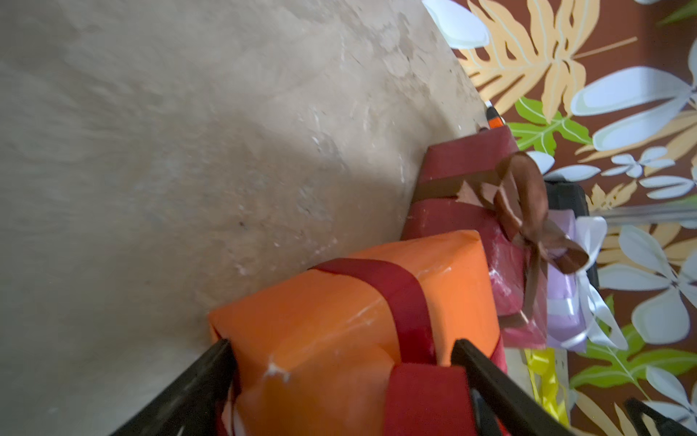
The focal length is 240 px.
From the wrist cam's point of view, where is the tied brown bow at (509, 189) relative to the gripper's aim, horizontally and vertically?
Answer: Slide 10.5 cm right and 3.1 cm up.
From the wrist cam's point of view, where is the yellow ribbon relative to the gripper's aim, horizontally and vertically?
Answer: Slide 28.9 cm right and 25.2 cm down.
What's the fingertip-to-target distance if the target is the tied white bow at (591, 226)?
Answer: Something like 42.0 cm.
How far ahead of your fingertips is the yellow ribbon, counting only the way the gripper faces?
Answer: Around 17.1 cm to go.
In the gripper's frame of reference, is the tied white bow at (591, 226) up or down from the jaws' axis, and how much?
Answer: It's 7.6 cm down.
